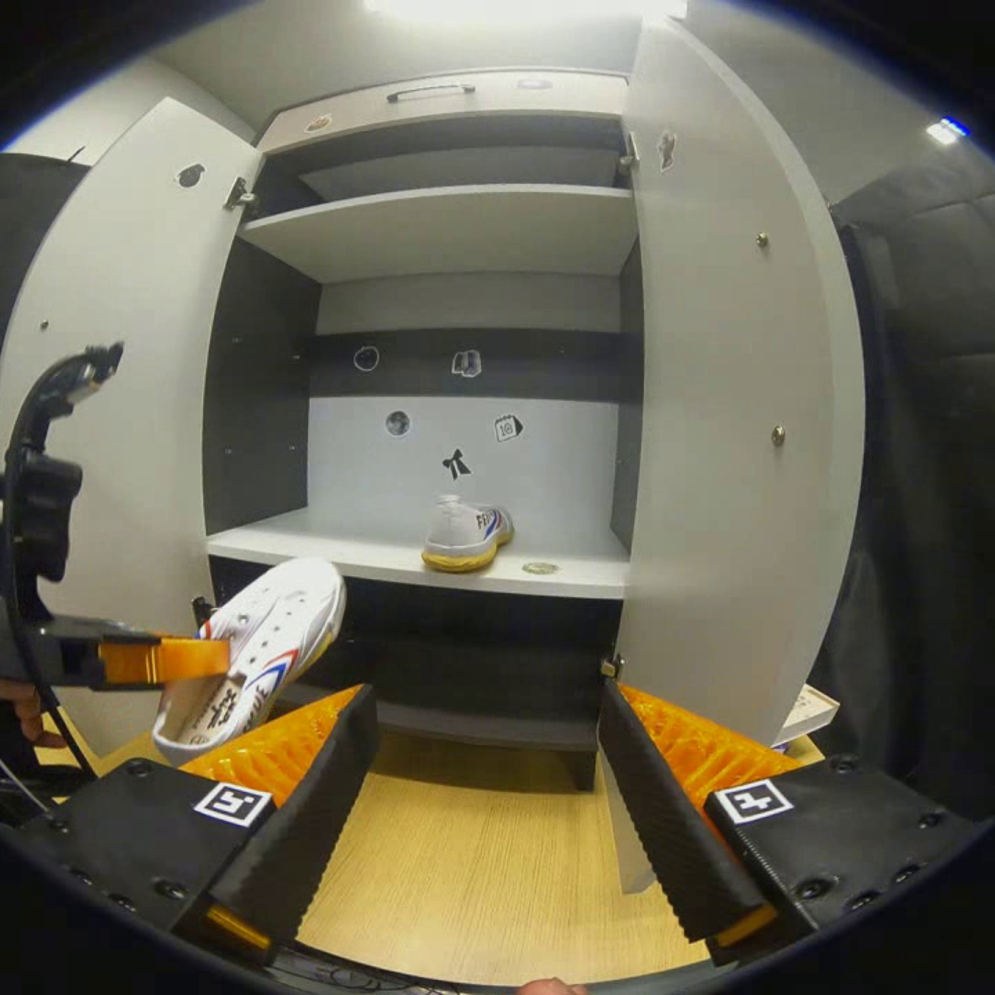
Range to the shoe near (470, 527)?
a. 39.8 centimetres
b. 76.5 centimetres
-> a
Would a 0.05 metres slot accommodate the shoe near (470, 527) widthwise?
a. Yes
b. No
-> b
